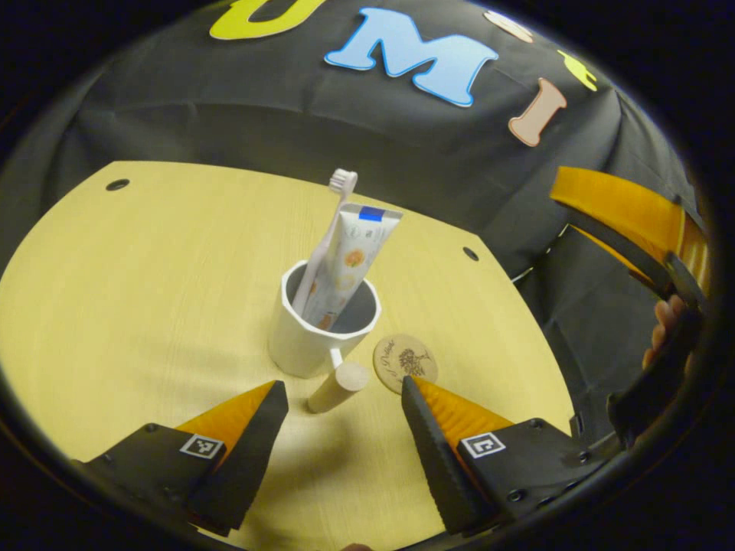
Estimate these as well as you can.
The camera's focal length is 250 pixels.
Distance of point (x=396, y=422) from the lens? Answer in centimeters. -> 20.8 cm
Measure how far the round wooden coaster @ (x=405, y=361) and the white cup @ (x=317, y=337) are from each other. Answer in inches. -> 6.3 in
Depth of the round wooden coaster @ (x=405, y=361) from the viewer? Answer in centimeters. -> 27.5 cm
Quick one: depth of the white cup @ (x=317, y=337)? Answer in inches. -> 6.1 in
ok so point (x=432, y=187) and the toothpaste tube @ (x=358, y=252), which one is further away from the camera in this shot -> Point (x=432, y=187)
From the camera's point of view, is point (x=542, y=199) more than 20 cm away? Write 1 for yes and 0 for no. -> 1
